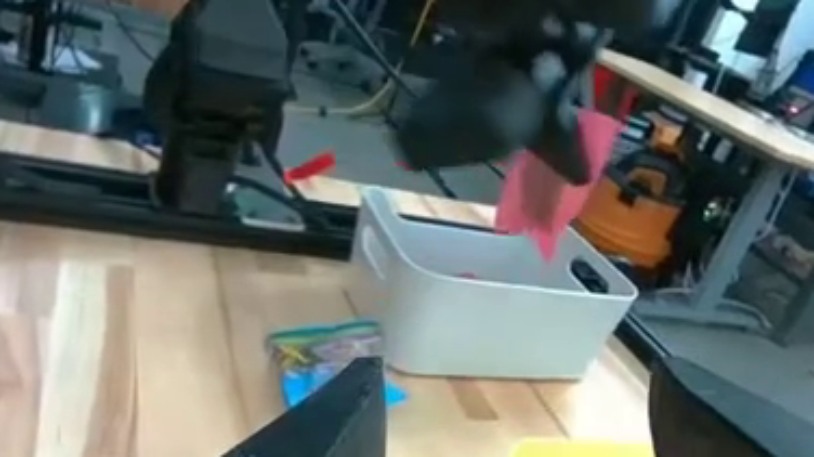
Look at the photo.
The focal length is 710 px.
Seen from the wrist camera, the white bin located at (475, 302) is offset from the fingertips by 10 mm left.
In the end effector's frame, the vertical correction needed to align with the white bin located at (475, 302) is 122 mm down.
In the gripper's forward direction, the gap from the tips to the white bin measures 332 mm.
